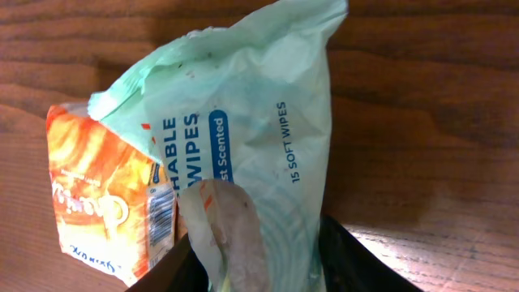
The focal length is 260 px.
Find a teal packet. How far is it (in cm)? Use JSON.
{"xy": [216, 105], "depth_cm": 7.1}
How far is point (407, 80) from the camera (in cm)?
8.2
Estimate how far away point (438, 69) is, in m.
0.078
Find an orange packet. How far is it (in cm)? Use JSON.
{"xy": [114, 201], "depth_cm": 9.5}
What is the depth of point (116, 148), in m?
0.092
